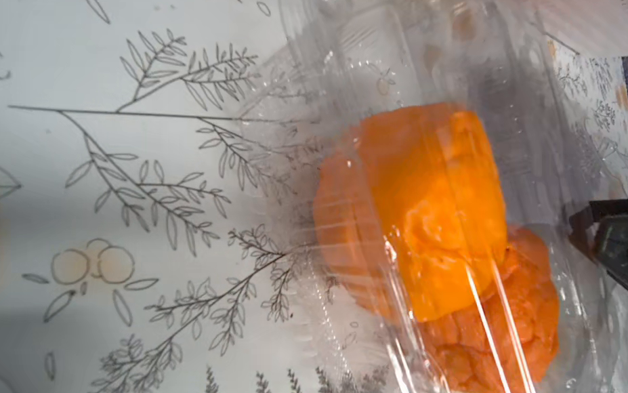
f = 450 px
Tell me how far into the scene point x=614, y=33 sits, measured from the camera. Use centimeters. Roughly is fine.
Answer:
~35 centimeters
Would point x=374, y=391 be farther from the viewpoint than point x=69, y=196? Yes or no?
Answer:
Yes
what is distance of point x=258, y=116 to the camera
Use centimeters. Roughly is fine.
Answer:
~17 centimeters
Distance of point x=38, y=241 from camera < 6 centimeters? Yes or no?
Answer:
No
What is the distance between the camera and point x=82, y=15? Use centimeters. Roughly is fine.
Answer:
~13 centimeters
Tell me the distance from the viewpoint to point x=124, y=17. Use centimeters. Roughly is fine.
Answer:
~14 centimeters
